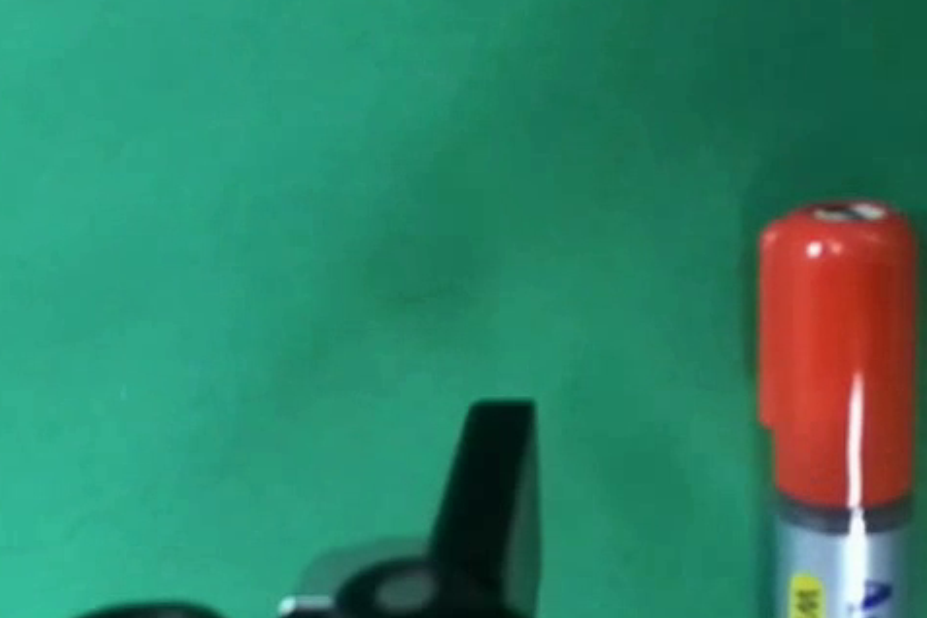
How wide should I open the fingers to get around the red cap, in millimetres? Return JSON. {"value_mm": 19}
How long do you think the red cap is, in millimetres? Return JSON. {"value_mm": 39}
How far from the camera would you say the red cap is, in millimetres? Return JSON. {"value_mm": 174}
